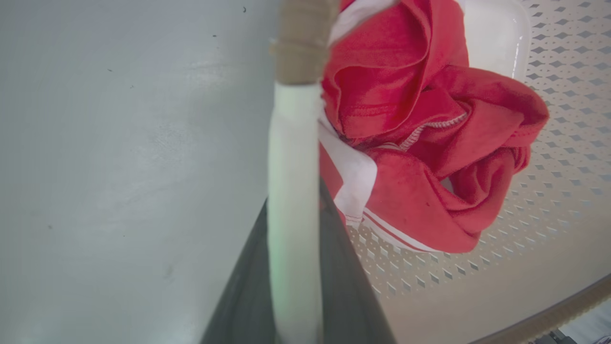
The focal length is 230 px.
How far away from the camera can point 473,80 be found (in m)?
0.174

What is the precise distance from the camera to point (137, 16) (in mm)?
181

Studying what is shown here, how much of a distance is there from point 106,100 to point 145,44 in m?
0.059

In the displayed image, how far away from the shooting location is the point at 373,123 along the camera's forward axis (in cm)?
16.5

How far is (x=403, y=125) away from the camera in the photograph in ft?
0.564

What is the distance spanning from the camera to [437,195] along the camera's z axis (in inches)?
6.73

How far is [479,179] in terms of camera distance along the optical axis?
172mm

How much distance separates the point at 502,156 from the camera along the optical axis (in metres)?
0.166

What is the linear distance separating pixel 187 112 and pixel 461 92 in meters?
0.229

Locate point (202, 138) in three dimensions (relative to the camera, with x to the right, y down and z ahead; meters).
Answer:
(-0.097, -0.023, 0.220)

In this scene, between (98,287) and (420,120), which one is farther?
(98,287)

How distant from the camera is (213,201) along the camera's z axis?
0.754 feet

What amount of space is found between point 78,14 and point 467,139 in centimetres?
30.9

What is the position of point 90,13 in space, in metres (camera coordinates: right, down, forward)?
(-0.168, -0.117, 0.174)

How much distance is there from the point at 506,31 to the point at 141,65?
0.355m

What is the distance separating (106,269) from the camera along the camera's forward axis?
0.245 m

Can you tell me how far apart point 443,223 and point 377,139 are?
0.076 meters

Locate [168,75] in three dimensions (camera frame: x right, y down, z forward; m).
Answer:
(-0.117, -0.075, 0.199)

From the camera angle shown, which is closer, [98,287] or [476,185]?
[476,185]

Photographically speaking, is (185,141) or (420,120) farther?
(185,141)

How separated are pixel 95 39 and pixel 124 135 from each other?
0.079 m
